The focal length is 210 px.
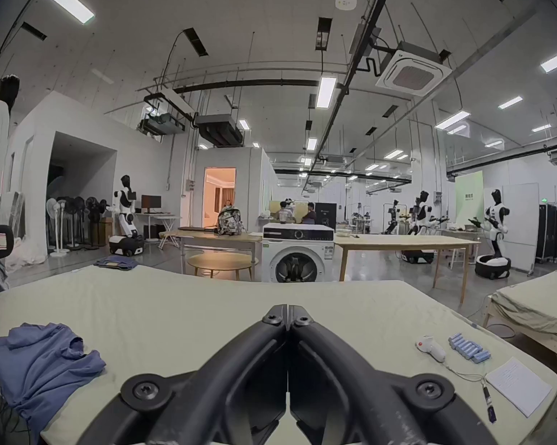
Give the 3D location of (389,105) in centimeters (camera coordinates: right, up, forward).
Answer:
(416.2, 444.0, 615.9)

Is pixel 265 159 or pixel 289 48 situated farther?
pixel 265 159

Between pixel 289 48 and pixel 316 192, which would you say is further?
pixel 316 192

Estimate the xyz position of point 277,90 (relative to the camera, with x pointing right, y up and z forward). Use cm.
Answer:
(-5.7, 464.5, 624.3)

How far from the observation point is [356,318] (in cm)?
72.5

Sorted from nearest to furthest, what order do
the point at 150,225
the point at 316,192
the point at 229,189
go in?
the point at 150,225 → the point at 229,189 → the point at 316,192

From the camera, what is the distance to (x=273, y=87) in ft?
20.08

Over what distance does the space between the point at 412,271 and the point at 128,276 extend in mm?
4238

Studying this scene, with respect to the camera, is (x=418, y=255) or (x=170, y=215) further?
(x=170, y=215)

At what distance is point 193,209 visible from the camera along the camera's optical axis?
21.987ft

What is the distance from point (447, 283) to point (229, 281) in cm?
317.5

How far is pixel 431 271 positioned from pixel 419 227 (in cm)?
102.4

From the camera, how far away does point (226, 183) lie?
6.79 m

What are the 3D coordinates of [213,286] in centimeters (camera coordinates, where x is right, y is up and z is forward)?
(-35.5, -34.7, 104.9)

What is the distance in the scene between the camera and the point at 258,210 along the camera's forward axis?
21.876ft

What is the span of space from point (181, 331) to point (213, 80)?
276.90 inches

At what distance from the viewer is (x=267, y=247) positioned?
1.67 meters

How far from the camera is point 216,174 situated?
22.310ft

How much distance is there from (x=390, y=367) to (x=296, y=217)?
21.614ft

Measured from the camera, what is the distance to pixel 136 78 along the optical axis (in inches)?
181.02

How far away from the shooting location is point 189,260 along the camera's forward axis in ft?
6.67

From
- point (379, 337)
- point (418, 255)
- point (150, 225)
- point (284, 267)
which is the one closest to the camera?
point (379, 337)

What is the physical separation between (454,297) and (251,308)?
264.5 cm
